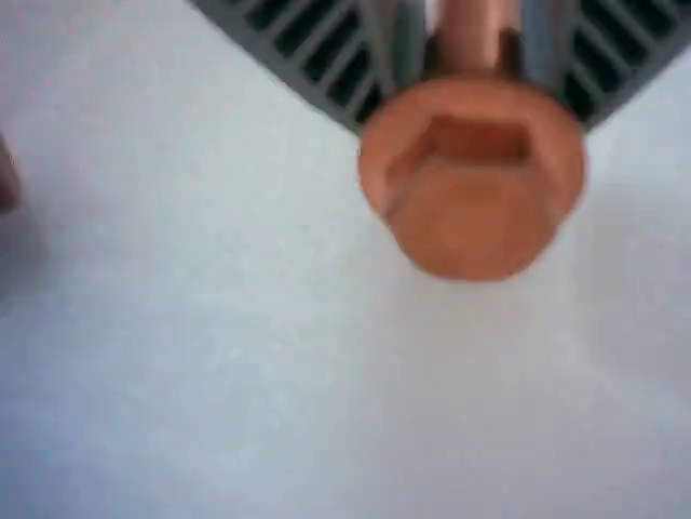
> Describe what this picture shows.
A wrist camera view of two dark grey slotted gripper fingers holding an orange-brown bolt-like part with a hex-shaped head over a plain whitish surface.
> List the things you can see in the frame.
Two slotted gripper fingers, an orange-brown bolt-like part, a pale surface and a small brownish bit at the left edge.
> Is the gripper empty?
No, it's holding something.
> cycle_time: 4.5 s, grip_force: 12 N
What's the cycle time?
The cycle time is 4.5 s.
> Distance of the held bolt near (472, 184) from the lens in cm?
5.8 cm
